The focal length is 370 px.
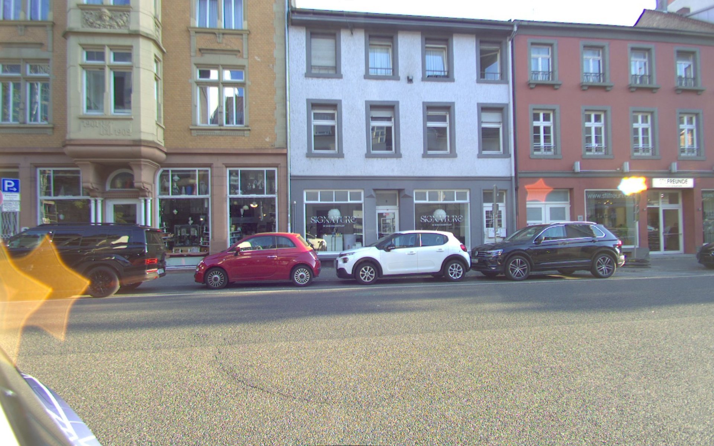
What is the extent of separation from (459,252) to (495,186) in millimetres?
3676

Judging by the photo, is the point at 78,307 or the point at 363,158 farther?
the point at 363,158

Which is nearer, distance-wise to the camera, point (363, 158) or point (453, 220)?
point (363, 158)

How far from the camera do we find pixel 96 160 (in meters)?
12.4

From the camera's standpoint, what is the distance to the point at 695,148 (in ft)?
55.0

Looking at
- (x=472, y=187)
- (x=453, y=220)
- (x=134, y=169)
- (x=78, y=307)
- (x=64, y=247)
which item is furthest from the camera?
(x=453, y=220)

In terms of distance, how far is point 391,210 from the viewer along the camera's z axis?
15.3 meters

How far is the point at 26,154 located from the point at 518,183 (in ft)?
60.8

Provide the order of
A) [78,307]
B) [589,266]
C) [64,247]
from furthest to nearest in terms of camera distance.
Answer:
[589,266] → [64,247] → [78,307]

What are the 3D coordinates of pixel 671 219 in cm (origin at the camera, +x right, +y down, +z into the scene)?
(1789, -12, 2079)

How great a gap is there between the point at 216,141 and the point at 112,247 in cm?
623

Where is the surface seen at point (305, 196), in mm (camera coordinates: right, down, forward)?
(-1782, -944, 14438)

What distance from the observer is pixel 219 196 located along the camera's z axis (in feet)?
45.7

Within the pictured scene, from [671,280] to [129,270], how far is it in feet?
44.6

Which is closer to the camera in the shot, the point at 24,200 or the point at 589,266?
the point at 589,266

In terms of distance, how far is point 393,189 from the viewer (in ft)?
49.7

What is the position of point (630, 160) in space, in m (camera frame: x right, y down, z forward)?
(12.16, -2.58, 16.14)

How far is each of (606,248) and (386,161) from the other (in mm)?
7887

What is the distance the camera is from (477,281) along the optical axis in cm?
1057

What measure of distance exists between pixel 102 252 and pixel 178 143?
616 centimetres

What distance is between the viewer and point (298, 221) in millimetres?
14268

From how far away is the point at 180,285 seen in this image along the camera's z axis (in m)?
11.4

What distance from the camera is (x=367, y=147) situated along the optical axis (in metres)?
14.7
